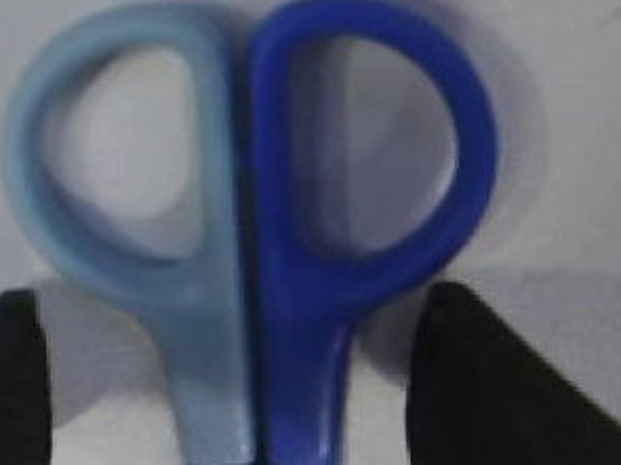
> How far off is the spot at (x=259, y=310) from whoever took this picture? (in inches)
4.5
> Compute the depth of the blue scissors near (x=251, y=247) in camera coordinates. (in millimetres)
114
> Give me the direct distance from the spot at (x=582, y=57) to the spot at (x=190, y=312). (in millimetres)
51
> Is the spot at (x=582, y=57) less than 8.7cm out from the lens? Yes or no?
No.
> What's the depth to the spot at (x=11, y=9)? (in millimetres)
106
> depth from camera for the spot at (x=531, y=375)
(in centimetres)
9.8
